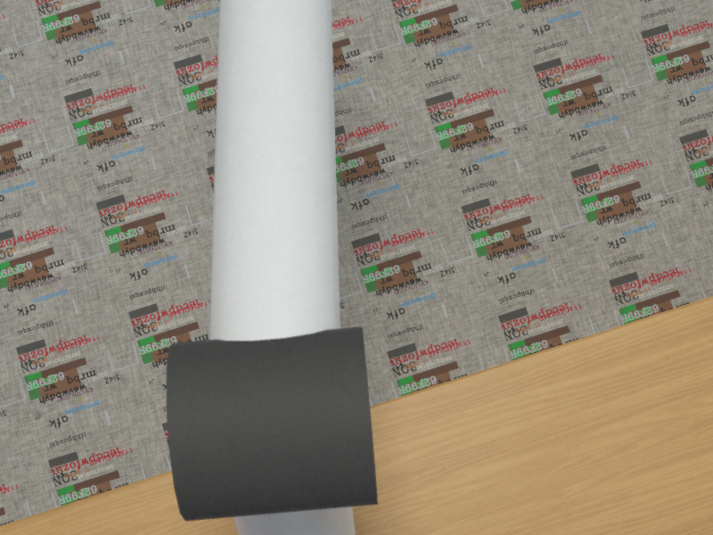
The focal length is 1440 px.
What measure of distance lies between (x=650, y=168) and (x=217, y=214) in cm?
145.9

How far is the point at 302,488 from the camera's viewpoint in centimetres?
61.8

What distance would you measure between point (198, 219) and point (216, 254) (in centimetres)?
138.5

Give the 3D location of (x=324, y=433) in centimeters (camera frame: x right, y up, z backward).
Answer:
(-1.3, -7.0, -60.7)

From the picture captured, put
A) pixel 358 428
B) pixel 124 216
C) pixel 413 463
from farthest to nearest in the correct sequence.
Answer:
pixel 124 216
pixel 413 463
pixel 358 428

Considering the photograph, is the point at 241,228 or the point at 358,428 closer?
the point at 358,428

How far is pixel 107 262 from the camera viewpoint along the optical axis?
2.05 metres

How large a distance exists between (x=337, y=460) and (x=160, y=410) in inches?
56.40

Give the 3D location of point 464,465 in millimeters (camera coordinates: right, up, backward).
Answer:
(85, -156, -1131)

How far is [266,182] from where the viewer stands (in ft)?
2.25

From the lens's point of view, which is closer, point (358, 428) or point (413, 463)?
point (358, 428)

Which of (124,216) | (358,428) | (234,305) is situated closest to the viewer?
(358,428)

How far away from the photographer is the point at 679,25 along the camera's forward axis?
2097 mm

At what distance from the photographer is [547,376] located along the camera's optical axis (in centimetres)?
114.2

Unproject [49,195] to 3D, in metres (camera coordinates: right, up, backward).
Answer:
(-0.440, 0.103, -2.062)

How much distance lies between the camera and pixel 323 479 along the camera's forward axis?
24.20 inches

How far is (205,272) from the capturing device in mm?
2044

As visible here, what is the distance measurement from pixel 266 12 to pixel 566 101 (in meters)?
1.39

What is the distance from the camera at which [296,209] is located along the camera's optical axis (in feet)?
2.23

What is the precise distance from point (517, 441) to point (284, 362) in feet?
1.79

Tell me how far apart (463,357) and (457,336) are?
30 millimetres

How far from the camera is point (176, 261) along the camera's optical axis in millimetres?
2046
